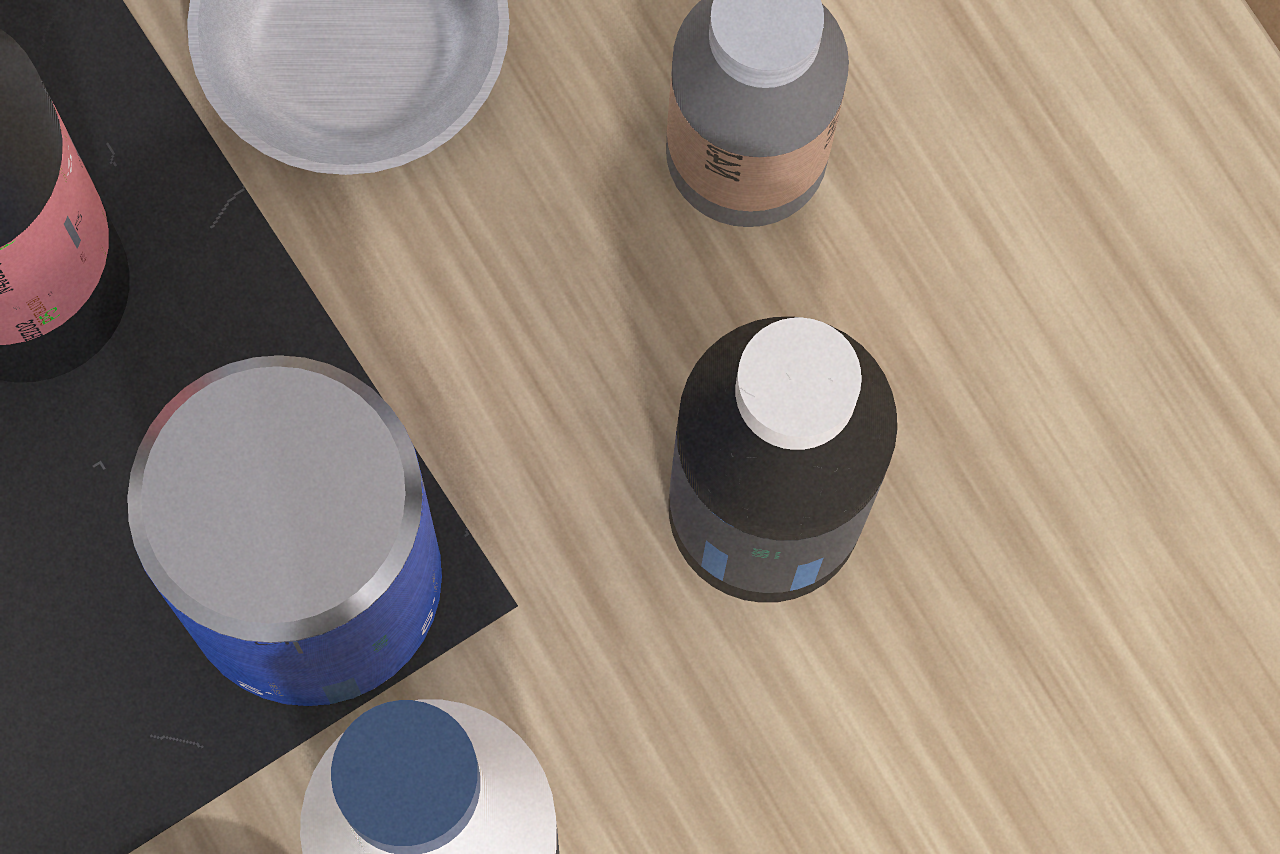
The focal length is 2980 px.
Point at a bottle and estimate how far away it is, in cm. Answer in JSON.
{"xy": [778, 457], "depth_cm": 73.7}
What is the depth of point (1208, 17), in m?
0.900
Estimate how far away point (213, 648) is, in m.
0.778
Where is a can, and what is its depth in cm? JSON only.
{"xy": [288, 528], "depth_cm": 74.3}
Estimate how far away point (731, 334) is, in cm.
76.6
